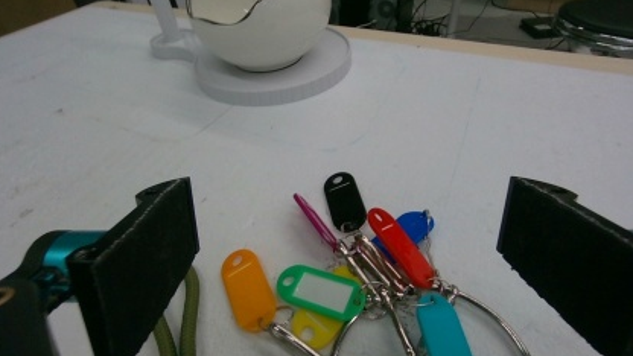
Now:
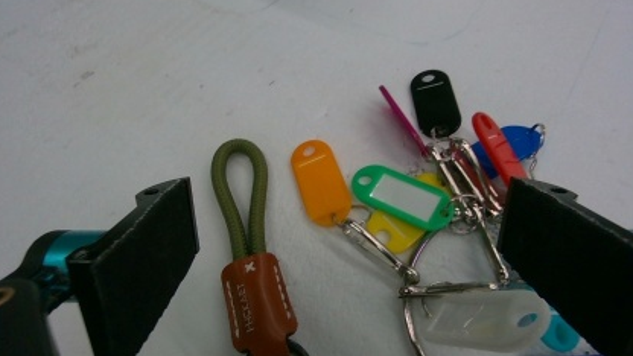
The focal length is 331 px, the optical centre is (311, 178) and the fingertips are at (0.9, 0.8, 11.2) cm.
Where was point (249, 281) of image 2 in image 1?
out of view
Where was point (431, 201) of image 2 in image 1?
[345, 292]
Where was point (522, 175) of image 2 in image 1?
[419, 256]
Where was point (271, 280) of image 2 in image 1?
out of view
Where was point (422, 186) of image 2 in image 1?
[337, 279]
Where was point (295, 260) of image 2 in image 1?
out of view
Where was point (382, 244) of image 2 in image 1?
[305, 342]
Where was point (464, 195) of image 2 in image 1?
[373, 282]
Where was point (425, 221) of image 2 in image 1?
[341, 312]
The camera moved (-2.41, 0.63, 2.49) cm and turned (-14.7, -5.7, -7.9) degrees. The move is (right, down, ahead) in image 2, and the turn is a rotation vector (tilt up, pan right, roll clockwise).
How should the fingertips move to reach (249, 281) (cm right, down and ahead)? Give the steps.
Match in image 1: out of view, so can't triangulate
Depth ≈ 12.6 cm
Right of the camera = (x − centre x) × depth ÷ focal length = (249 − 311) × 12.6 ÷ 331 = -2.4 cm
Down from the camera = (y − centre y) × depth ÷ focal length = (281 − 178) × 12.6 ÷ 331 = 3.9 cm
Offset = (right, down, depth) − fingertips = (-2.4, 3.9, 12.6) − (0.9, 0.8, 11.2) = (-3.3, 3.1, 1.4) cm
Between the fingers? no
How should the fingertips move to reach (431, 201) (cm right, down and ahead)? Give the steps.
Match in image 1: (345, 292)
Lens distortion: small
Corrected for the turn = (345, 292) rotated by (14.7, 5.7, 7.9) degrees = (366, 210)
Disparity in x = 366 − 431 = -65 px
Pixels from centre = 366 − 311 = 55 px
Depth = (focal length × move right − pixels from centre × move ahead) ÷ disparity = (331 × (-2.41) − 55 × 2.49) ÷ (-65) = (-797.71 − 136.95) ÷ (-65) = -934.66 ÷ (-65) = 14.4 cm
Right of the camera = (x − centre x) × depth ÷ focal length = (431 − 311) × 14.4 ÷ 331 = 5.2 cm
Down from the camera = (y − centre y) × depth ÷ focal length = (201 − 178) × 14.4 ÷ 331 = 1.0 cm
Offset = (right, down, depth) − fingertips = (5.2, 1.0, 14.4) − (0.9, 0.8, 11.2) = (4.3, 0.2, 3.2) cm
Between the fingers? no
